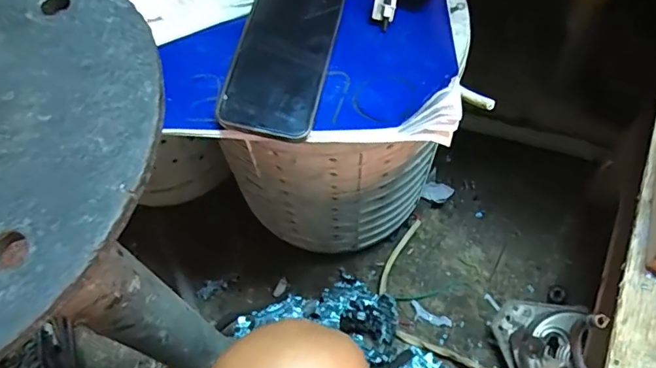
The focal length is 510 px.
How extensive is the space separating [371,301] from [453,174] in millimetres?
265

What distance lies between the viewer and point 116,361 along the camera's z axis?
71.8 cm

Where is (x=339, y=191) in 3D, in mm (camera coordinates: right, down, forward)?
(12, 8, 539)

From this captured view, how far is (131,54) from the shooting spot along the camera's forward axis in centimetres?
21.3

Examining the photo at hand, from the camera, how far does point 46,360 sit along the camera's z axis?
0.69m

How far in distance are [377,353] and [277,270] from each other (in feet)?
0.68

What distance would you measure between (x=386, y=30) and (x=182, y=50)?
7.29 inches

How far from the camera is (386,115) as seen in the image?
1.409 feet

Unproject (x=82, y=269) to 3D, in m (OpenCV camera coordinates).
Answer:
(-0.081, 0.028, 0.170)

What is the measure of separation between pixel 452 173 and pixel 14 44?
69.0 cm

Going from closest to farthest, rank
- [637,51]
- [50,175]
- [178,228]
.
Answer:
[50,175], [637,51], [178,228]

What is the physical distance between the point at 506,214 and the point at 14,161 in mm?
700

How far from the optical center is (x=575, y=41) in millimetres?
657

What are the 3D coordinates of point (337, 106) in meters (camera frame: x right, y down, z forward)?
(0.008, -0.066, 0.434)

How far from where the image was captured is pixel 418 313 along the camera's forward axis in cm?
71.8

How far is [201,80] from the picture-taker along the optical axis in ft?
1.45

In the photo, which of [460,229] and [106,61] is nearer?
[106,61]

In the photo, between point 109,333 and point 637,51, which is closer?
point 109,333

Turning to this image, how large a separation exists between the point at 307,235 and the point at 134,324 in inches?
11.41

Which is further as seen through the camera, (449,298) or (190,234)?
(190,234)

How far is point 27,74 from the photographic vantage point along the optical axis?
0.20 meters

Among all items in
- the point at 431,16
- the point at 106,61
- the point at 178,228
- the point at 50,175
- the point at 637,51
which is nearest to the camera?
the point at 50,175

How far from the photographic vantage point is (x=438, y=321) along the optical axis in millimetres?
711
